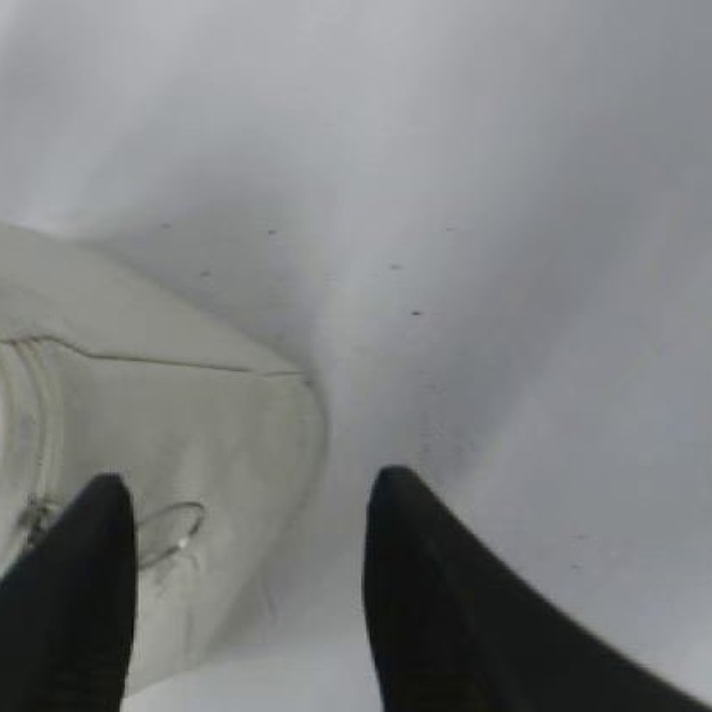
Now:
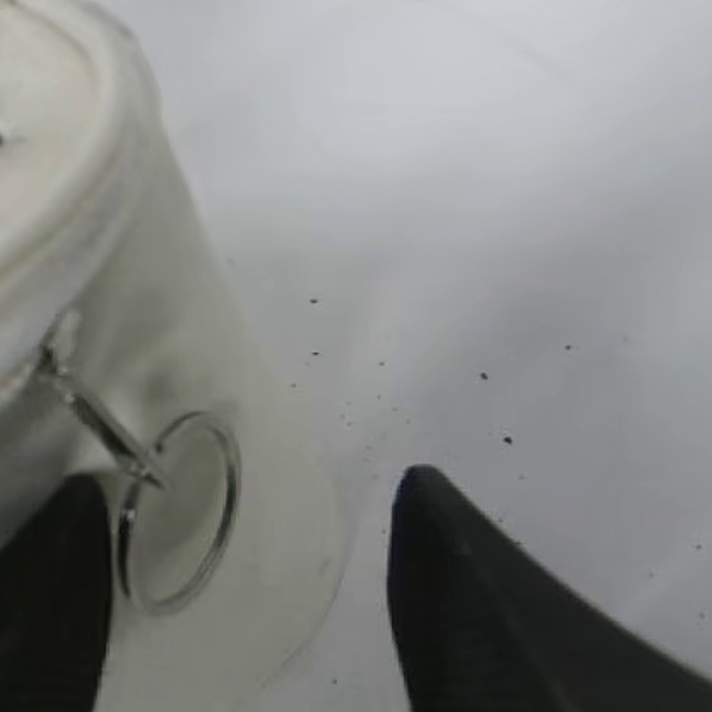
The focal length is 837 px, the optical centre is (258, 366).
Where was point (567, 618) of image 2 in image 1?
on the gripper
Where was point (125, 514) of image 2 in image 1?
moved
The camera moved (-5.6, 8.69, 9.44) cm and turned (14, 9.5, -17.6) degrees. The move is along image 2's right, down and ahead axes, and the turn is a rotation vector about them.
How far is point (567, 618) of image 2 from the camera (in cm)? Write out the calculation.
Match in image 1: it moves with the camera, so can't triangulate
Depth: about 8.1 cm
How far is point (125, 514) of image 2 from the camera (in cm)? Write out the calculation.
Match in image 1: it moved, so can't triangulate
Depth: about 12.4 cm
